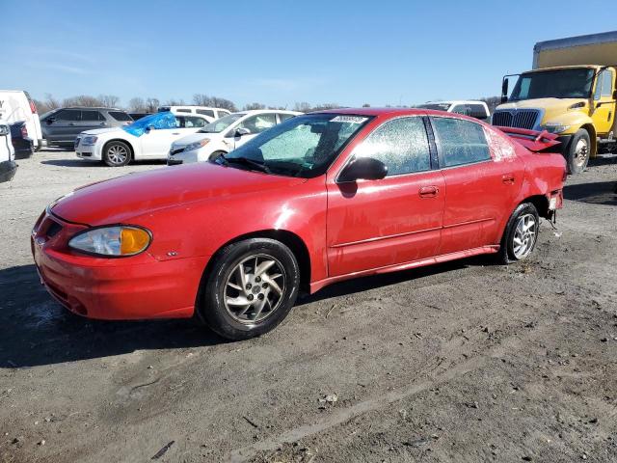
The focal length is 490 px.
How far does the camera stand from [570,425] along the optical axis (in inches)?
98.1

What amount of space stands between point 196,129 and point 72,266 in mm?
11946

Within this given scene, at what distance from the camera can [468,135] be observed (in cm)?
454

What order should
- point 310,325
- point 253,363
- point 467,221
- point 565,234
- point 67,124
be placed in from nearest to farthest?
1. point 253,363
2. point 310,325
3. point 467,221
4. point 565,234
5. point 67,124

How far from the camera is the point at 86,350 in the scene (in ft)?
10.5

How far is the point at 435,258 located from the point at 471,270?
77cm

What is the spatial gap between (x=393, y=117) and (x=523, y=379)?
89.1 inches

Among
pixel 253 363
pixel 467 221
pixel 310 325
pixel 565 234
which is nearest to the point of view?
pixel 253 363

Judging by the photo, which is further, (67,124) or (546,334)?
(67,124)

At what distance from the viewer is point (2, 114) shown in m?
14.9

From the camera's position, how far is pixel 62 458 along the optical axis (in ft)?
7.32

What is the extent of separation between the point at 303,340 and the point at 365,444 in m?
1.15

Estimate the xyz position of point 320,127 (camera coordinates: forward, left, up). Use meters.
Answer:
(4.23, -0.10, 0.89)

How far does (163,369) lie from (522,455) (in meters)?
2.01

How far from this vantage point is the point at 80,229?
3049 mm

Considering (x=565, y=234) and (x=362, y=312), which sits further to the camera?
(x=565, y=234)

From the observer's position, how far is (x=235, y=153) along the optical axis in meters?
4.40

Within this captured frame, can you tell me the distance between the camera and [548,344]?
3.36 m

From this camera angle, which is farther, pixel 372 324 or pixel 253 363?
pixel 372 324

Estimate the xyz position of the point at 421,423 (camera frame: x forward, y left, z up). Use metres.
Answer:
(2.48, -0.57, -0.97)

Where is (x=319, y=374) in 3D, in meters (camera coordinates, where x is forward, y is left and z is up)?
(2.96, -0.07, -0.86)

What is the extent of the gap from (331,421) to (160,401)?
0.94m

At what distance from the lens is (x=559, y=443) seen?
236 cm
